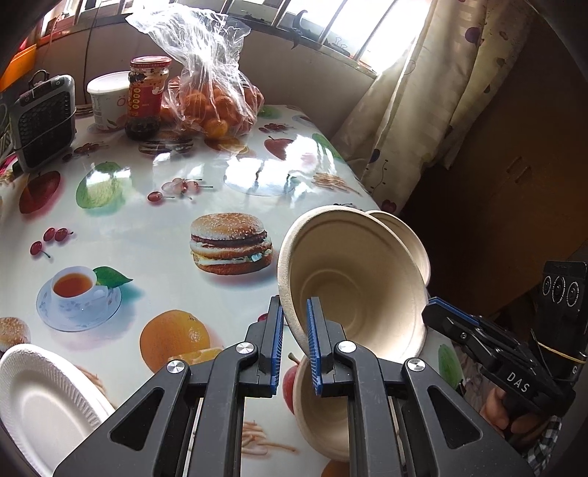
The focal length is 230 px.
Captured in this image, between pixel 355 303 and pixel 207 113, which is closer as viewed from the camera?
pixel 355 303

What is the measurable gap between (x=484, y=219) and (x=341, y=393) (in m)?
0.960

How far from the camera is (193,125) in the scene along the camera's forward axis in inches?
12.00

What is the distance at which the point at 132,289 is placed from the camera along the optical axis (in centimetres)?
17.0

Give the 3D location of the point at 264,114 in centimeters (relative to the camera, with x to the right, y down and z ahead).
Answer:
(-6.7, -31.7, 47.4)

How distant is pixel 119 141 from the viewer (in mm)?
256

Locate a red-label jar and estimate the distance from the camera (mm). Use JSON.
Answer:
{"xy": [146, 95], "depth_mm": 222}

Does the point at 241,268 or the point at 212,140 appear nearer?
the point at 241,268

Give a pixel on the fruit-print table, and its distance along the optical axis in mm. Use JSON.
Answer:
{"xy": [146, 227], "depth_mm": 210}

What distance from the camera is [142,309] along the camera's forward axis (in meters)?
0.165

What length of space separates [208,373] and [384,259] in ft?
0.535

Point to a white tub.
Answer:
(107, 99)

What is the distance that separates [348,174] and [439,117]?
308mm

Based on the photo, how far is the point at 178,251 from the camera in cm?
21.3

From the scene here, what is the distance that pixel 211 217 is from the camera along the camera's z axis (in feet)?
0.834

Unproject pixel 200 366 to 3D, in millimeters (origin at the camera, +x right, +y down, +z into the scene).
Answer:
(-35, 46, 72)

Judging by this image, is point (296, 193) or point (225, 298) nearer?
point (225, 298)

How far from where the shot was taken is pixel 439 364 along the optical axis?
25.7 centimetres

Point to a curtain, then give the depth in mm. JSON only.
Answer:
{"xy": [422, 110], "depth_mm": 409}

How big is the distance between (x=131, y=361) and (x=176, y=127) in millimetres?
353

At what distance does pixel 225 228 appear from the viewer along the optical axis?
253mm

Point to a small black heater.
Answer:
(42, 120)
